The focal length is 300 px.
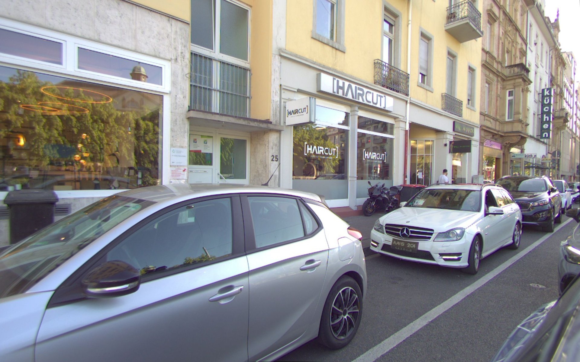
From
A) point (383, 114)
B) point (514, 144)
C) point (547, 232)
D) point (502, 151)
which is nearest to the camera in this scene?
point (547, 232)

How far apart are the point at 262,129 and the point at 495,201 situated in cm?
548

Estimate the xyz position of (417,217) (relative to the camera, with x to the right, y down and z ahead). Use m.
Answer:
(2.29, 0.66, 5.23)

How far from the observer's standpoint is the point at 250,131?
27.4 feet

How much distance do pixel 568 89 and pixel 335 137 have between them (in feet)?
168

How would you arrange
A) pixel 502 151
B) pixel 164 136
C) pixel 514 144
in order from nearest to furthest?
pixel 164 136
pixel 502 151
pixel 514 144

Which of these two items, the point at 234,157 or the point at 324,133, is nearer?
the point at 234,157

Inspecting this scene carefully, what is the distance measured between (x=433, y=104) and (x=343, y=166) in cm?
647

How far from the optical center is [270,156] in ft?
25.3

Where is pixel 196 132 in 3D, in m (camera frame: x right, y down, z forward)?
(-2.18, -1.06, 7.33)

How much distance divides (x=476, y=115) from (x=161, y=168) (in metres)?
18.1

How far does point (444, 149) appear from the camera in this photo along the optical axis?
50.2ft

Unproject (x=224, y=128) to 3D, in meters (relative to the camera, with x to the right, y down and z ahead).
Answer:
(-1.60, -1.24, 7.80)

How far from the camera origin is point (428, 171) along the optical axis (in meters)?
16.9

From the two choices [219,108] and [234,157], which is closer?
[219,108]

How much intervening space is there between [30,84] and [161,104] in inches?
172

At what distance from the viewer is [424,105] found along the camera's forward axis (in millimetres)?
13150

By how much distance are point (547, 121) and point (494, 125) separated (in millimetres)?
14558

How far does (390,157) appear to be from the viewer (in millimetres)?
11930

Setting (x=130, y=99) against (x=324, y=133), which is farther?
(x=324, y=133)

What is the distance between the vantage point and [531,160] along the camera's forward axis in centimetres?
2825

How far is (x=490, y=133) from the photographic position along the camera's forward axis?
63.1 feet

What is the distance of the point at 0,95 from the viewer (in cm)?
1126
